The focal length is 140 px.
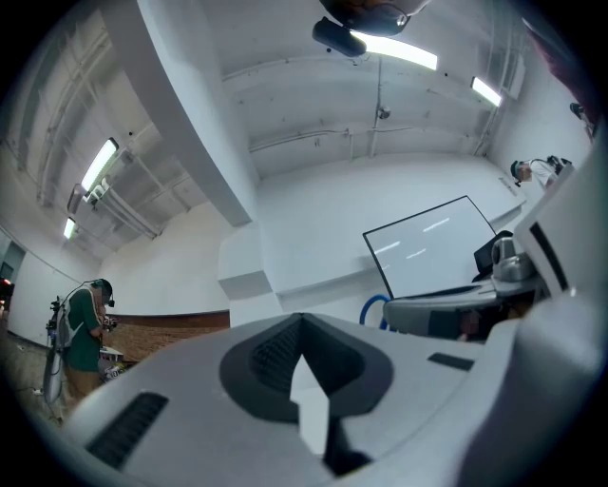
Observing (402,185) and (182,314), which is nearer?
(182,314)

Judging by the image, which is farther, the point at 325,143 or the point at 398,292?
the point at 325,143

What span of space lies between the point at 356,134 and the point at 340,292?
2.020 metres

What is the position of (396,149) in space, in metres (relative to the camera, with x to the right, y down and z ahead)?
(1.541, -1.561, 1.886)

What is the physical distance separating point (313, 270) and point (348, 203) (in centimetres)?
83.7

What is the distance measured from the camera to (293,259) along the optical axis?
1.217 metres

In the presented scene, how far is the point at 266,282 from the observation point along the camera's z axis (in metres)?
1.039

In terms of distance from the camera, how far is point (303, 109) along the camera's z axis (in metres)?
1.406

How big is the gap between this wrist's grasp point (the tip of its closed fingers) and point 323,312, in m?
1.121

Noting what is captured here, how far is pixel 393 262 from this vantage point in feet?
2.956

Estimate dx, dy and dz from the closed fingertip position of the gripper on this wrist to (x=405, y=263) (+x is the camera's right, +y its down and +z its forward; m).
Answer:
(0.704, 0.091, 0.771)

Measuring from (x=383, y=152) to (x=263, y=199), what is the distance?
2023 millimetres

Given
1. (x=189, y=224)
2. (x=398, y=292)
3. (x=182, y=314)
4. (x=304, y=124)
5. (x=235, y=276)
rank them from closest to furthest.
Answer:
(x=398, y=292), (x=235, y=276), (x=182, y=314), (x=304, y=124), (x=189, y=224)

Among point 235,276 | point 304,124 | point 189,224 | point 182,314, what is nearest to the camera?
point 235,276

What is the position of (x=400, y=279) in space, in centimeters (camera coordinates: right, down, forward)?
(64.6, 24.0, 83.9)

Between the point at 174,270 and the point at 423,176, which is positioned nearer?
the point at 174,270

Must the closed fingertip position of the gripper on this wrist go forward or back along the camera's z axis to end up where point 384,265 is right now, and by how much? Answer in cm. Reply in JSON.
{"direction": "forward", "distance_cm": 79.4}

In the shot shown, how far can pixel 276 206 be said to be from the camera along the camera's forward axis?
5.178 ft

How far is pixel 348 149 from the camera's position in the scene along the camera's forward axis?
71.24 inches

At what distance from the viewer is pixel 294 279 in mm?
1123

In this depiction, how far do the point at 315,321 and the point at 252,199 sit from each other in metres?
1.542

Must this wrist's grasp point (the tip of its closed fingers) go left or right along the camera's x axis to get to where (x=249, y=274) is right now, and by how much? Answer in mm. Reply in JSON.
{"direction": "left", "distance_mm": 411}

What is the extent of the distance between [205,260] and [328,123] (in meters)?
2.304

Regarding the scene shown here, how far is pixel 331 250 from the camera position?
3.965 ft

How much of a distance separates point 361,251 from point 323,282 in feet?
1.368

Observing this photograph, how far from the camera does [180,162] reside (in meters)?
0.672

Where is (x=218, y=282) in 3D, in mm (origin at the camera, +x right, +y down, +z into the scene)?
(-670, 305, 1012)
